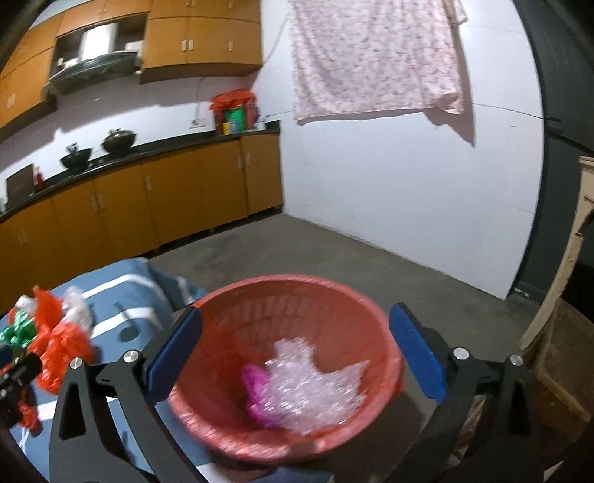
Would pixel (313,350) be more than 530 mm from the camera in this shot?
no
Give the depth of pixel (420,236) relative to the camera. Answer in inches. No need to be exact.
46 in
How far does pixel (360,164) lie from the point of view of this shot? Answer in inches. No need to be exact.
52 in
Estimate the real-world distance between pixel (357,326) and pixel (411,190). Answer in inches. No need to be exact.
42 in
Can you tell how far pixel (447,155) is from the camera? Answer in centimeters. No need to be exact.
89 cm
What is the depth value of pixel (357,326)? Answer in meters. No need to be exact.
0.30 m
